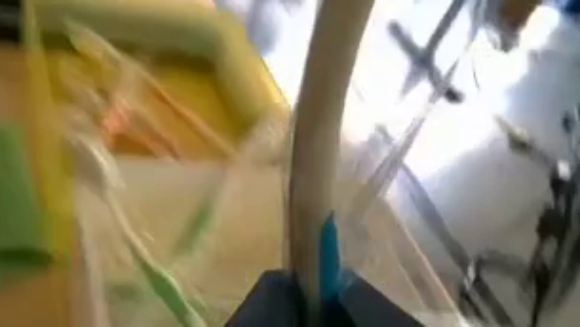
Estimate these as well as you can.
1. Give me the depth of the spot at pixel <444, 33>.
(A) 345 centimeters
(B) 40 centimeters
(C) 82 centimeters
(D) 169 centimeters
A
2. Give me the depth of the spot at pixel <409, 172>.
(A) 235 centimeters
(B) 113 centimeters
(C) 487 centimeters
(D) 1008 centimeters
A
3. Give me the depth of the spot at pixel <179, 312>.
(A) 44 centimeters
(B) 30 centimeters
B
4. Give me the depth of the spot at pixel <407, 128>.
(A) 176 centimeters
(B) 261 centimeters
B
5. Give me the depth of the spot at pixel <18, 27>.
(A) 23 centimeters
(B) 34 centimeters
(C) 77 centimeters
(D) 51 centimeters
D
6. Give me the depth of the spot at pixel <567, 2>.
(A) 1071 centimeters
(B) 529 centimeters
B
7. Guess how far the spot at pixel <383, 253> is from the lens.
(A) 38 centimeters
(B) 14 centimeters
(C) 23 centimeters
A
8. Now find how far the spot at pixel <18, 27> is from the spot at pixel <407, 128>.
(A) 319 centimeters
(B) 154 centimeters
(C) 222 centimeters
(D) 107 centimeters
C
